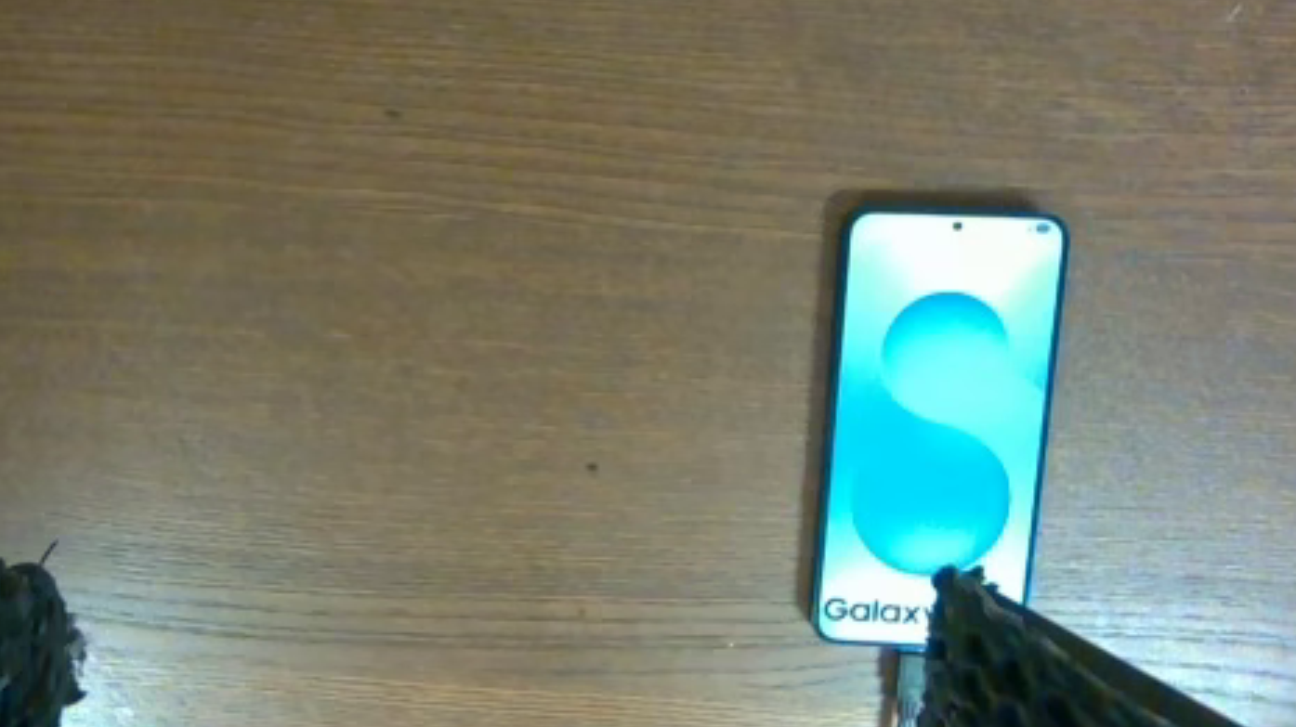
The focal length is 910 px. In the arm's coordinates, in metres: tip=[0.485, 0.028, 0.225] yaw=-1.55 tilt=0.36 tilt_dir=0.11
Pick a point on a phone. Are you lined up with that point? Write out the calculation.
Phone: pixel (949, 299)
Going straight down, the gripper lands at: (533, 335)
Gap right in the picture ≈ 0.144 m
Gap up in the picture ≈ 0.017 m
Picture right, in the arm's axes = (cos(yaw), sin(yaw)) = (cos(-1.55), sin(-1.55)) = (0.021, -1.000)
Picture up, in the arm's axes = (-sin(yaw), cos(yaw)) = (1.000, 0.021)
Move = gap right · picture right + gap up · picture up = 0.144 · (0.021, -1.000) + 0.017 · (1.000, 0.021) = (0.020, -0.144) m
Goal = tip + move = (0.485, 0.028) + (0.020, -0.144) = (0.505, -0.116) m
Length of the move = √(0.020² + (-0.144)²) = 0.145 m
Lined up (within 0.02 m)? 0.145 ≥ 0.02, so no
